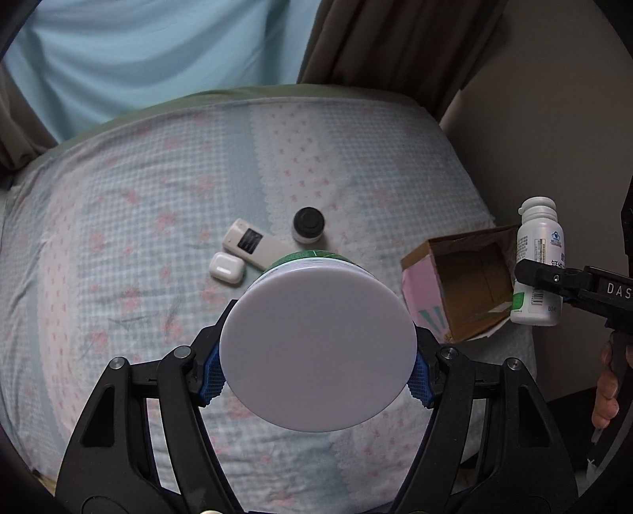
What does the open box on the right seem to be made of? Brown cardboard
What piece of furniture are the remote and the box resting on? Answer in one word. Bed
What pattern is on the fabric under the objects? It has pale blue checks with stripes and small pinkish designs.
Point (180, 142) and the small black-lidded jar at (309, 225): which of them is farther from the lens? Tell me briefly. My answer is point (180, 142).
